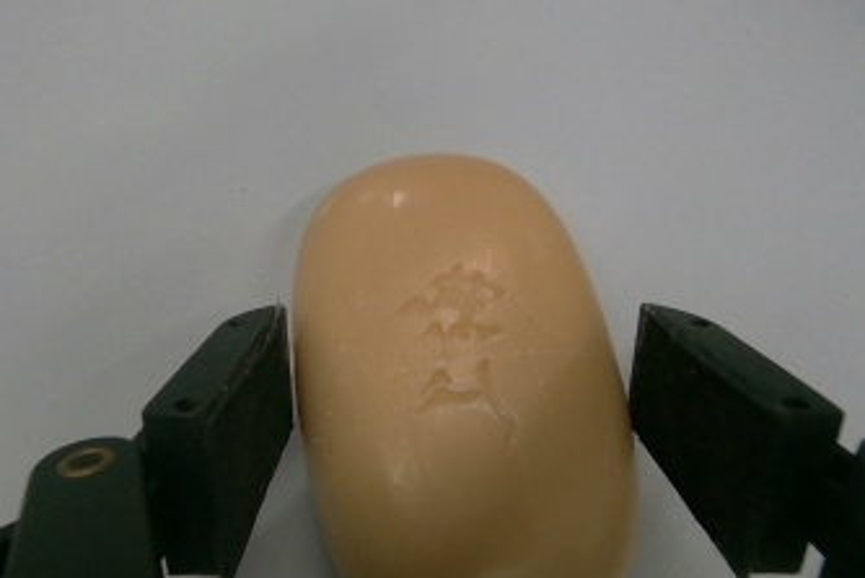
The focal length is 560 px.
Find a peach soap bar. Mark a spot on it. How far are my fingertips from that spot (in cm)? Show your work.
Where the fingertips would meet: at (452, 348), depth ≈ 11.4 cm
Peach soap bar: at (464, 390), depth ≈ 8.1 cm
Ahead = object depth - fingertip depth = 8.1 - 11.4 = -3.3 cm
Right of the fingertips ≈ -0.1 cm
Down from the fingertips ≈ 0.4 cm
Distance = √(ahead² + right² + down²) = √((-3.3)² + (-0.1)² + 0.4²) = 3.3 cm
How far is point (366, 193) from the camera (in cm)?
9.7
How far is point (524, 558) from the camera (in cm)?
7.7
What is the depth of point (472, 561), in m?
0.076
